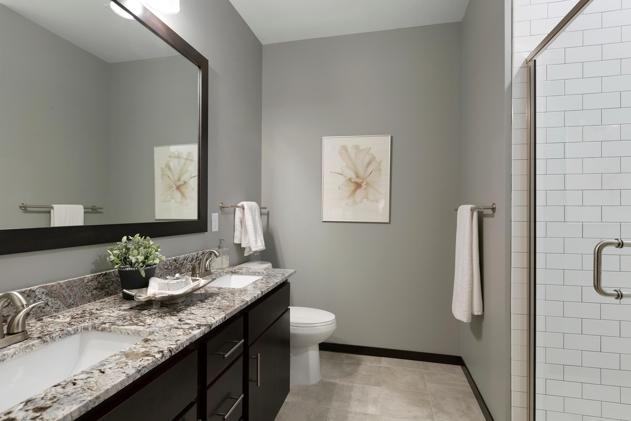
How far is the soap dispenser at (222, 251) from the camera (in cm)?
193.8
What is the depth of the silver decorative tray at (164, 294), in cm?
112.6
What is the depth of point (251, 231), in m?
2.236
